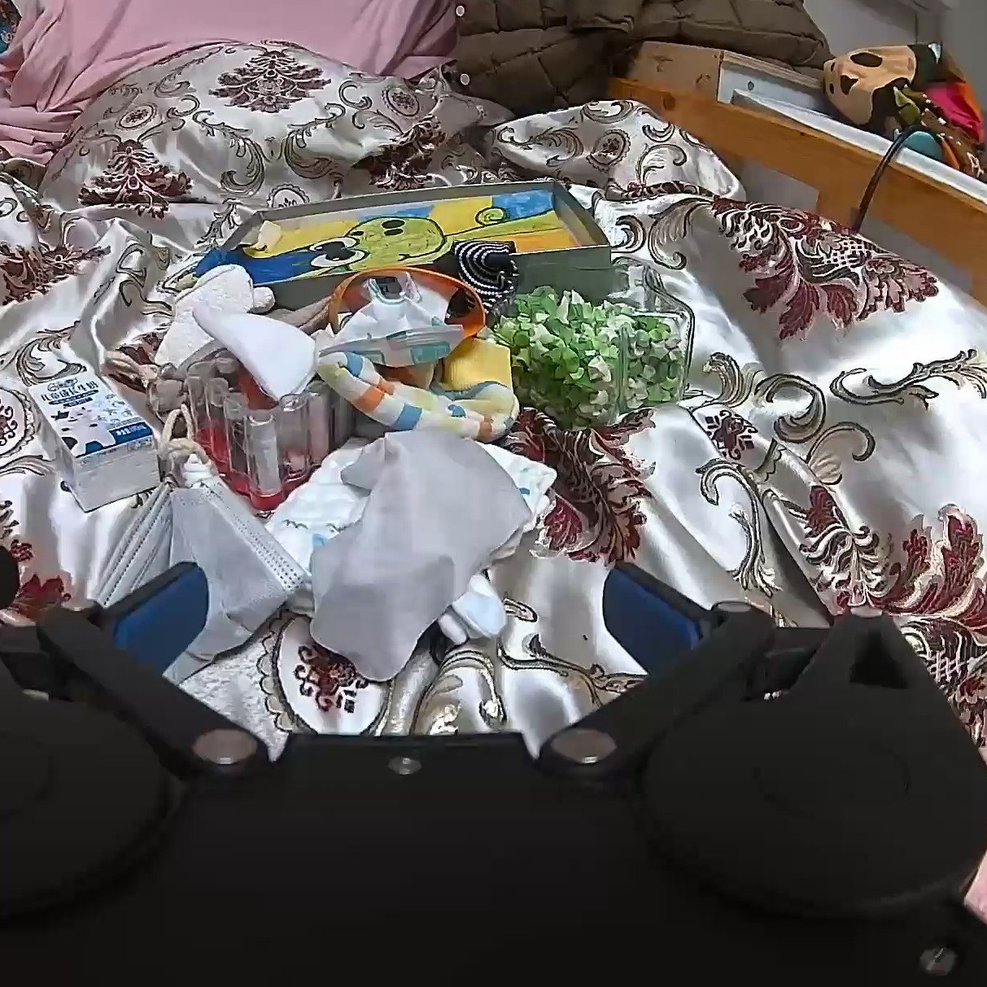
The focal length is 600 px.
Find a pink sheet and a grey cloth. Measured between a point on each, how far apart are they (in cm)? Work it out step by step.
Pink sheet: pixel (120, 2), depth ≈ 85.9 cm
Grey cloth: pixel (442, 508), depth ≈ 24.3 cm
Offset across the image ≈ 106.1 cm
Depth offset = 85.9 − 24.3 = 61.6 cm
Total distance = √(offset across the image² + depth offset²) = √(106.1² + 61.6²) = 122.7 cm
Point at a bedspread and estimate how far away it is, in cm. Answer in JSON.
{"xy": [862, 443], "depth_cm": 27.6}
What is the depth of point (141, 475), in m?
0.317
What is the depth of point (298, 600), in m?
0.244
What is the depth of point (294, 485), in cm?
30.1
